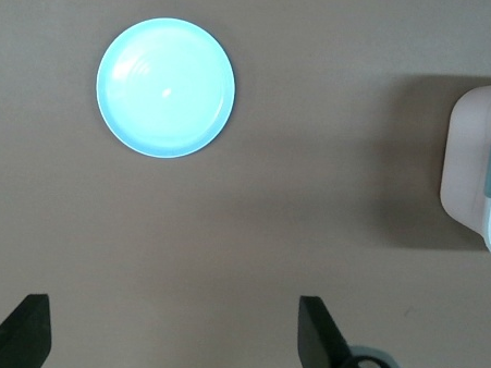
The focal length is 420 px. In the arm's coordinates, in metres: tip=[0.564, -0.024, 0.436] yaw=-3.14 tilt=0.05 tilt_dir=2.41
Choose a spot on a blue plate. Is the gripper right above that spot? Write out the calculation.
Blue plate: at (167, 87)
Spot straight below the gripper: (182, 166)
Error right in the picture ~ -0.017 m
Error up in the picture ~ 0.111 m
Picture right, in the arm's axes = (cos(yaw), sin(yaw)) = (cos(-3.14), sin(-3.14)) = (-1.000, -0.002)
Picture up, in the arm's axes = (-sin(yaw), cos(yaw)) = (0.002, -1.000)
Move = error right * picture right + error up * picture up = -0.017 * (-1.000, -0.002) + 0.111 * (0.002, -1.000) = (0.017, -0.111) m
Goal = tip + move = (0.564, -0.024) + (0.017, -0.111) = (0.581, -0.135) m
Distance to move = sqrt(0.017**2 + (-0.111)**2) = 0.112 m
Lined up (within 0.02 m)? 0.112 >= 0.02, so no
